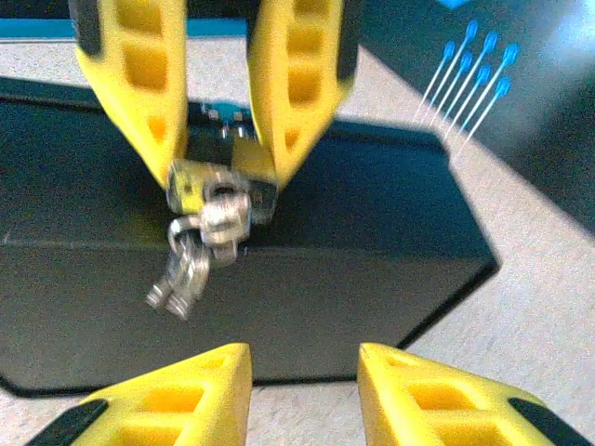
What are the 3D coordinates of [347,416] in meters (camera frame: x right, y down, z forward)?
(0.035, 0.138, 0.263)

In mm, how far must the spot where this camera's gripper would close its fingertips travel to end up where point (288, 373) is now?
171

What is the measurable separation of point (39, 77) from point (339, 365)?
0.497m

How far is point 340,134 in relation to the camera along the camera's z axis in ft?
0.592

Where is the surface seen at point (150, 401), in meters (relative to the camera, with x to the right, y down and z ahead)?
(-0.028, 0.033, 0.068)

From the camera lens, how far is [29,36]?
550 millimetres

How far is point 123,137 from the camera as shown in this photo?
0.148 metres

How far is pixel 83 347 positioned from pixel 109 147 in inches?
4.07

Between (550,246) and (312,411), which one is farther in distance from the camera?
(550,246)

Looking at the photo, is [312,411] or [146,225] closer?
[146,225]

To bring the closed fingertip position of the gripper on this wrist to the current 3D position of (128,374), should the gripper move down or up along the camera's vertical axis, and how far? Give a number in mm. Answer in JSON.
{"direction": "down", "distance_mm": 55}

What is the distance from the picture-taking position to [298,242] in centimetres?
13.3

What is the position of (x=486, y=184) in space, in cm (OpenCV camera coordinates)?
(25.8, -5.8, 49.6)

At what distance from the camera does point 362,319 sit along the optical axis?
186mm

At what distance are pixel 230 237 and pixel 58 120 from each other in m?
0.106

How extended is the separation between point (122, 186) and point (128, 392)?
8.6 cm

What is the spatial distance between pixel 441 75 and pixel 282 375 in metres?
0.549

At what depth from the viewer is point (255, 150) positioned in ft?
0.372

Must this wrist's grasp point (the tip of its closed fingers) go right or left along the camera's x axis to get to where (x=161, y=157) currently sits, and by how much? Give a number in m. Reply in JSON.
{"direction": "left", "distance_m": 0.039}

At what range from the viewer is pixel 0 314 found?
0.143 m

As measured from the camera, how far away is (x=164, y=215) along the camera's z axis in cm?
12.8

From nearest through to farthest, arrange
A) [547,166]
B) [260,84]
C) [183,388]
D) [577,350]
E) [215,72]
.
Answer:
1. [183,388]
2. [260,84]
3. [577,350]
4. [547,166]
5. [215,72]

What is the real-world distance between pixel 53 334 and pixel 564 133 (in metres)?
0.570

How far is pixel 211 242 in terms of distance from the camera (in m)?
0.095

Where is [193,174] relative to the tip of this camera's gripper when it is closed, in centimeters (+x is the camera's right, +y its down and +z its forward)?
(-2.9, -4.9, 0.4)

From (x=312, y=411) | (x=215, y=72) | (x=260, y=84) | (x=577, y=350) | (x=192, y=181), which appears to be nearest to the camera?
(x=192, y=181)

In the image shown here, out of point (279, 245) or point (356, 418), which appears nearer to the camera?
point (279, 245)
